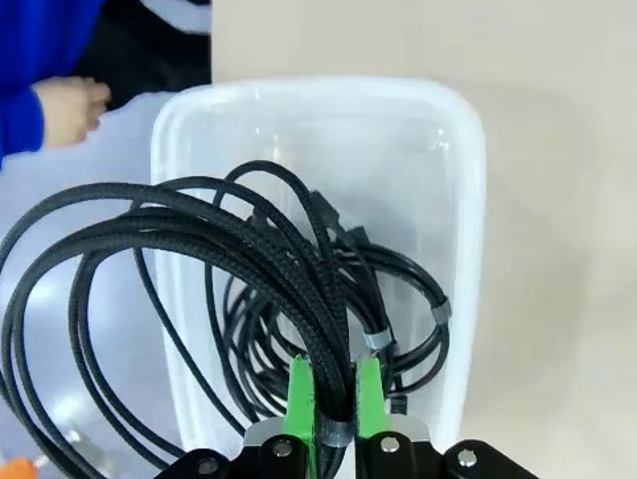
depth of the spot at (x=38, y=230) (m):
1.850
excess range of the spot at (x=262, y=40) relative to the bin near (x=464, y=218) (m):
0.133
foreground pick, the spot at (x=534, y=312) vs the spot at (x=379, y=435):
spot at (x=379, y=435)
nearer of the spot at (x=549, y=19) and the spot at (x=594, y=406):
spot at (x=549, y=19)
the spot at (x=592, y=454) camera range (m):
0.356
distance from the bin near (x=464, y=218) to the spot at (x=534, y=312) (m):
0.157
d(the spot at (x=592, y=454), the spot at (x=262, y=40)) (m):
0.469
